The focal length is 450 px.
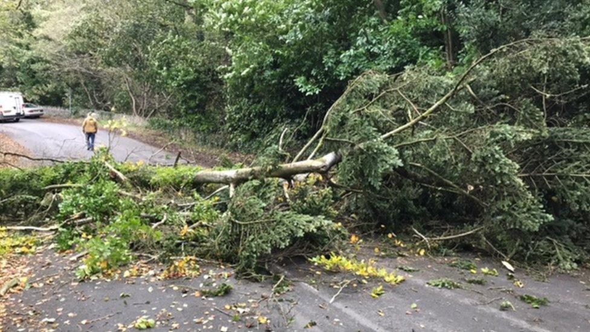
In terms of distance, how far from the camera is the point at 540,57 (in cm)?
568

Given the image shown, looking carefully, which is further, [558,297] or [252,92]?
[252,92]

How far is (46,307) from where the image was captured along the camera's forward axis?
4402mm

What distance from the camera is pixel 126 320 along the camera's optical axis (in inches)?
160

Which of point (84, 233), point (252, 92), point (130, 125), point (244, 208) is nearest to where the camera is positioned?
point (244, 208)

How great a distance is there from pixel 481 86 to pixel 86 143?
1303cm

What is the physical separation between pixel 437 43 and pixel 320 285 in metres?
7.82

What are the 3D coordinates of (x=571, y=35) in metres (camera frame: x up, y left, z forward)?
(1.93, -4.09, 6.58)

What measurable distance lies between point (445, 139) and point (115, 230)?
14.9 feet

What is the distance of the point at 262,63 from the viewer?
13367mm

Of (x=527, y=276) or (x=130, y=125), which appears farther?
(x=130, y=125)

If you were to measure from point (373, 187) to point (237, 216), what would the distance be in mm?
2475

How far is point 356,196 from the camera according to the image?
287 inches

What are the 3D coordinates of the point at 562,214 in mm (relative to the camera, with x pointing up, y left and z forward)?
(-687, -3752, 6250)

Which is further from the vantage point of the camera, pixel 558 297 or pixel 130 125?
pixel 130 125

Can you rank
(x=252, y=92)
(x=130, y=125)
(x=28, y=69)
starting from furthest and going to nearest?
1. (x=28, y=69)
2. (x=130, y=125)
3. (x=252, y=92)

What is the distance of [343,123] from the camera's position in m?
6.82

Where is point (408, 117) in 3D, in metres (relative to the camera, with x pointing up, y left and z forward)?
(0.77, -1.80, 7.05)

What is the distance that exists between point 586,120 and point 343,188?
3651 mm

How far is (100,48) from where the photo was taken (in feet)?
71.8

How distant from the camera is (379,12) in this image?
11.3m

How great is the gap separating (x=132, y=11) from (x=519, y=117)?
18.6 m

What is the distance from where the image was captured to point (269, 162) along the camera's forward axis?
22.5 ft
